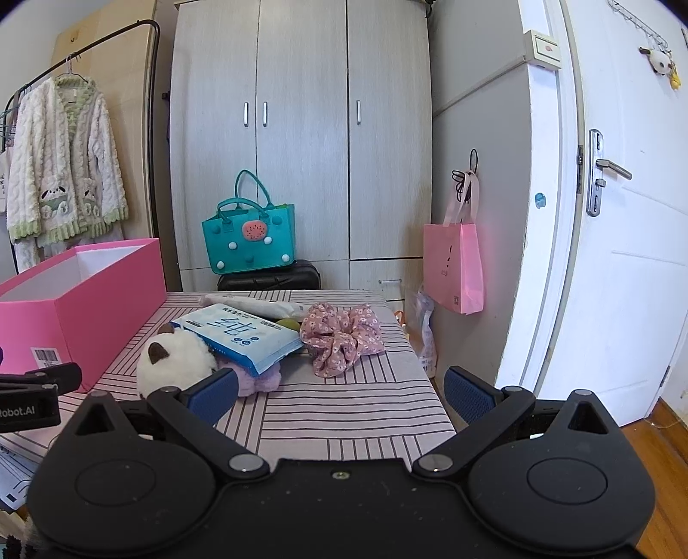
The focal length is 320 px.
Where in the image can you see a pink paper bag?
(454, 267)

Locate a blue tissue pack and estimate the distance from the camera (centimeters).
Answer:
(241, 336), 29.5 centimeters

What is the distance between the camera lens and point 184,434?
0.220 feet

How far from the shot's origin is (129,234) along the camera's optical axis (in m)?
1.16

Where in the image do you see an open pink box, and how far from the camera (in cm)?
(86, 297), 26.6 cm

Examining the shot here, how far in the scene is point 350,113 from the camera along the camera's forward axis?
1043 millimetres

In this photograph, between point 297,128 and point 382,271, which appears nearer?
point 297,128

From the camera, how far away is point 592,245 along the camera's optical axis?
601mm

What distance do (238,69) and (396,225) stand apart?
872 mm

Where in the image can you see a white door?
(624, 241)

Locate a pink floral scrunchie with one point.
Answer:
(342, 336)

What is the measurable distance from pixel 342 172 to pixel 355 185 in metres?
0.07

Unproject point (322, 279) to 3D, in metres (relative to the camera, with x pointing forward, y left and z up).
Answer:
(1.267, 0.072, 0.080)

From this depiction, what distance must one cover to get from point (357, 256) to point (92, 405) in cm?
120.5

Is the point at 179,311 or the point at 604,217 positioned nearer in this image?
the point at 179,311

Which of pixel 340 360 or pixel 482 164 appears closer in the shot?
pixel 340 360

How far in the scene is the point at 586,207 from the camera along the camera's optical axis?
22.34 inches

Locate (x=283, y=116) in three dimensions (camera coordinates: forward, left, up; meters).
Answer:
(1.014, 0.209, 0.660)

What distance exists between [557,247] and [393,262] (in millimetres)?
720

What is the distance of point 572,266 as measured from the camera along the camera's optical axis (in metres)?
0.63

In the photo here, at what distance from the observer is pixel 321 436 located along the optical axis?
239 millimetres

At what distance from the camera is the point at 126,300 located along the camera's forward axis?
35.6 cm

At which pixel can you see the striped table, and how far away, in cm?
(344,413), 26.7 cm
